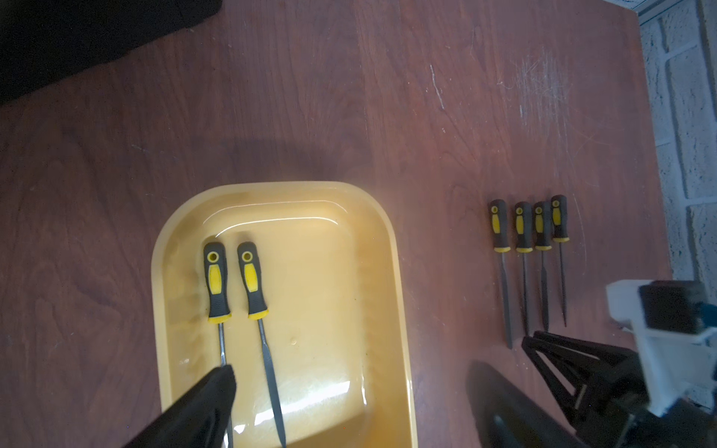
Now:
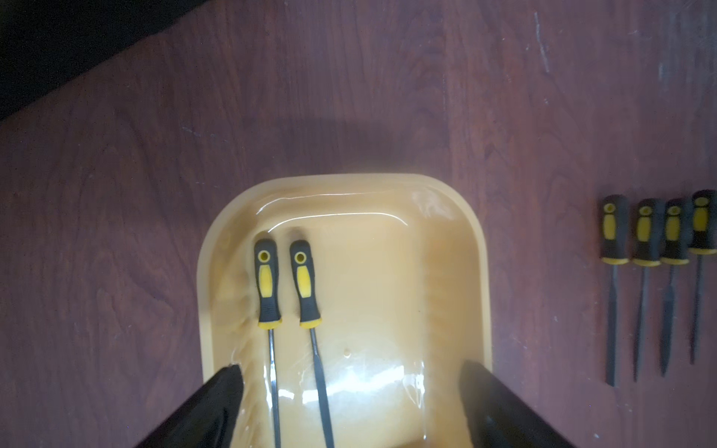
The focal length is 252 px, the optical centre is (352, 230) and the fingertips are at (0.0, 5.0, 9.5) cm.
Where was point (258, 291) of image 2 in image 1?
[208, 289]
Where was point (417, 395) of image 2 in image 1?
[357, 372]
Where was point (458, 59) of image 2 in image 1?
[375, 96]
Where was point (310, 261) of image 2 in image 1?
[256, 259]
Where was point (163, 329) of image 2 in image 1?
[110, 334]
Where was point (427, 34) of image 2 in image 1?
[350, 76]
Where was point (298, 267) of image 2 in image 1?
[245, 264]
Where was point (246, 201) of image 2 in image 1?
[194, 205]
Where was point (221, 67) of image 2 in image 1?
[170, 94]
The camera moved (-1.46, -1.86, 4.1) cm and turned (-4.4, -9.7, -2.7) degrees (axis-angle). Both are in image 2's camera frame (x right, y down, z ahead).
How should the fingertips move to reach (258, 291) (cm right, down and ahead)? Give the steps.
Match in image 1: (208, 289)
Lens distortion: small
Corrected for the turn = (208, 289) rotated by (4.4, 9.7, 2.7) degrees = (260, 260)
Disparity in y = 260 − 291 = -31 px
Pixels from centre = 260 − 230 = 30 px
Depth = (focal length × move down − pixels from centre × move ahead) ÷ disparity = (252 × (-1.86) − 30 × 4.1) ÷ (-31) = (-468.72 − 123) ÷ (-31) = -591.72 ÷ (-31) = 19.1 cm
Right of the camera ≈ -7.1 cm
Down from the camera ≈ 4.3 cm
From the fingertips = (right, down, depth) − fingertips = (-7.1, 4.3, 19.1) − (0.0, 5.0, 9.5) = (-7.1, -0.7, 9.6) cm
If I closed now, would that point be between the fingertips? no
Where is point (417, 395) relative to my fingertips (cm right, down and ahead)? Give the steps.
Match in image 1: (357, 372)
Lens distortion: small
Corrected for the turn = (357, 372) rotated by (4.4, 9.7, 2.7) degrees = (393, 350)
Disparity in y = 350 − 395 = -45 px
Pixels from centre = 350 − 230 = 120 px
Depth = (focal length × move down − pixels from centre × move ahead) ÷ disparity = (252 × (-1.86) − 120 × 4.1) ÷ (-45) = (-468.72 − 492) ÷ (-45) = -960.72 ÷ (-45) = 21.3 cm
Right of the camera ≈ 5.5 cm
Down from the camera ≈ 13.0 cm
From the fingertips = (right, down, depth) − fingertips = (5.5, 13.0, 21.3) − (0.0, 5.0, 9.5) = (5.5, 8.0, 11.8) cm
If I closed now, would that point be between the fingertips? no
